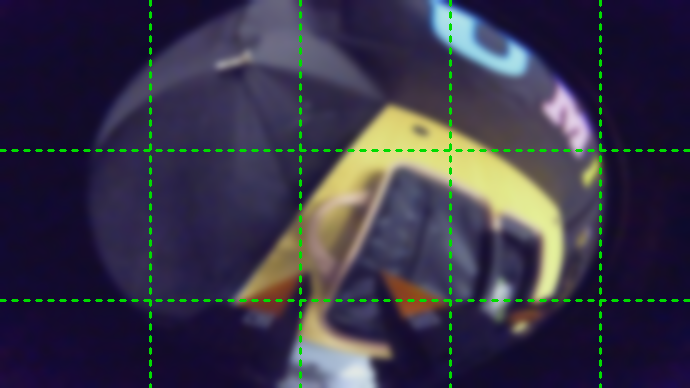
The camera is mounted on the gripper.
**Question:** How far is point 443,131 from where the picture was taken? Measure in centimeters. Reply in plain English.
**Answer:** The depth of point 443,131 is 49.1 centimetres.

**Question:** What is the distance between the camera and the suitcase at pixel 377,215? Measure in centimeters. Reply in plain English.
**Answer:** Seen from the camera, the suitcase at pixel 377,215 lies at a depth of 23.5 centimetres.

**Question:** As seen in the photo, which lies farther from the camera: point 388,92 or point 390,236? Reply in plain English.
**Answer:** From the camera's viewpoint, the farther of point 388,92 and point 390,236 is point 388,92.

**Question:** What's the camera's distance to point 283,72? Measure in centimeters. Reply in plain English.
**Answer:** The camera sees point 283,72 at a depth of 32.8 centimetres.

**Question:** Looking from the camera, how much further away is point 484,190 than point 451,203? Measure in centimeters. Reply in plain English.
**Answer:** How much farther point 484,190 is than point 451,203 from the camera: 9.6 centimetres.

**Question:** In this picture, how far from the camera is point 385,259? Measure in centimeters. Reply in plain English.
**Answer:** Point 385,259 is at a depth of 20.6 centimetres.

